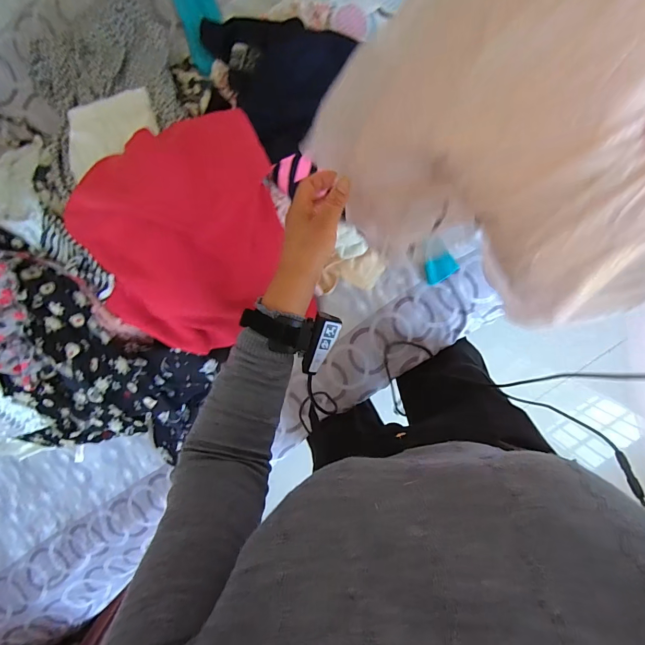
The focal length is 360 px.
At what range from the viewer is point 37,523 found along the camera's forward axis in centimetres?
86.1

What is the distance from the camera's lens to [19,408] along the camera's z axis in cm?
69.4

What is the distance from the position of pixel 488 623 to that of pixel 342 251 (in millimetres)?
637

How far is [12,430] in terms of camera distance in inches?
27.62

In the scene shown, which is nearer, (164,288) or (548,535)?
(548,535)

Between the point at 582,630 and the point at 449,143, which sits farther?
the point at 449,143

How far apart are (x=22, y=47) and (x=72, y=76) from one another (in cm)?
17.2

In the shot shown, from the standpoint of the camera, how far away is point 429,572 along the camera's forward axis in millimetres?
182

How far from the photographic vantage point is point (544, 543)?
18.2 cm

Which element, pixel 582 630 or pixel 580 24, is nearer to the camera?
pixel 582 630

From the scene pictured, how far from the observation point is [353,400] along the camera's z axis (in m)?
0.810

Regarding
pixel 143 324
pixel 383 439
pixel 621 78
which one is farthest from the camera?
pixel 383 439

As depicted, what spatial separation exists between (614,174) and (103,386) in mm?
760

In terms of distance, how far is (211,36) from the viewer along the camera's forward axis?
0.689 meters

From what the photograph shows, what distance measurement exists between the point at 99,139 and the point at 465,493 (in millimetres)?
731

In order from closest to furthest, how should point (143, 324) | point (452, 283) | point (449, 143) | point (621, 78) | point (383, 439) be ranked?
point (621, 78), point (449, 143), point (143, 324), point (452, 283), point (383, 439)

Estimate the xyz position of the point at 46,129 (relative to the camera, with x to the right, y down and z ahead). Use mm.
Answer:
(-566, -397, 746)

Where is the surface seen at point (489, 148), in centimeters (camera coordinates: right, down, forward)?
(11.5, -12.0, 25.2)

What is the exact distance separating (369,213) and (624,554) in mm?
398

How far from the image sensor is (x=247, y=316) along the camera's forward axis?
0.393 m

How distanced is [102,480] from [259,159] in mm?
801

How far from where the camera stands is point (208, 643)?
17.9cm

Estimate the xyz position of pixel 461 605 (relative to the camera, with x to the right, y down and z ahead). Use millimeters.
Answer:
(64, 130, 167)
